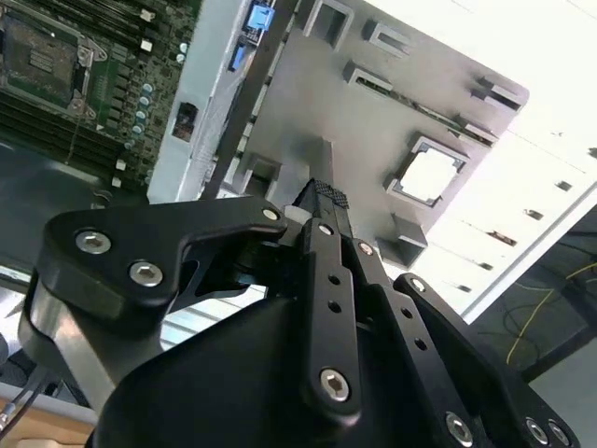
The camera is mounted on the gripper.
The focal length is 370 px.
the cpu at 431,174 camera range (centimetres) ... 35.4
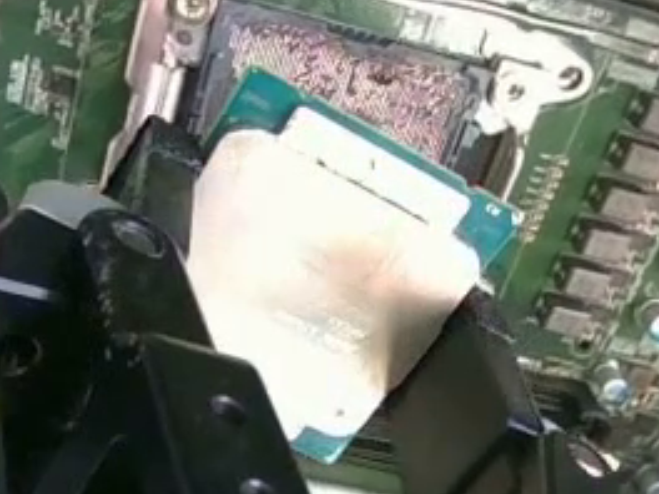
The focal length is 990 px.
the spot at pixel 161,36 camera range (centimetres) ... 20.2
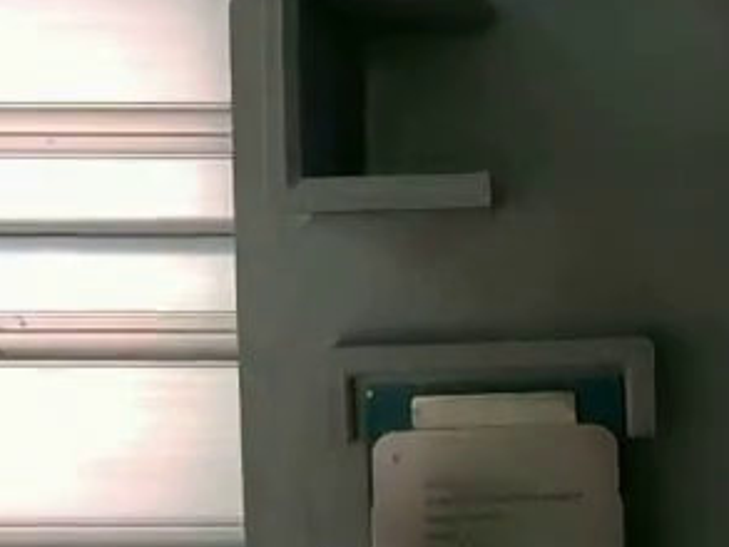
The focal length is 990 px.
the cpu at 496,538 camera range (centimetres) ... 17.1
